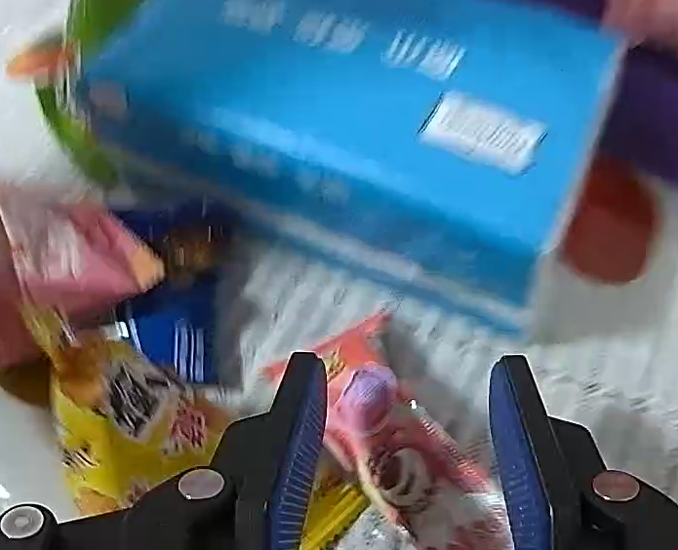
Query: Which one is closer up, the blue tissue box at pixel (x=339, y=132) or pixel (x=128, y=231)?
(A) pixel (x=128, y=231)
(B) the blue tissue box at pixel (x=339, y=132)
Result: B
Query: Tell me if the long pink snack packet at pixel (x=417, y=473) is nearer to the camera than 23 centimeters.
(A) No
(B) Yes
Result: B
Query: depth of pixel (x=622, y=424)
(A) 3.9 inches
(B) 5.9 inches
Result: B
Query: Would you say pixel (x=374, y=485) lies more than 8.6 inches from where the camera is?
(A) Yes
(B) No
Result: B
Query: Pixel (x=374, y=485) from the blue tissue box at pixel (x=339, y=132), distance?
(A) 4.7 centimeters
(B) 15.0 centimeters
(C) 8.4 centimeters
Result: C
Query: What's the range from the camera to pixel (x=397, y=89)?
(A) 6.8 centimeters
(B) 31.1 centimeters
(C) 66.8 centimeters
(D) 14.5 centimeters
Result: D
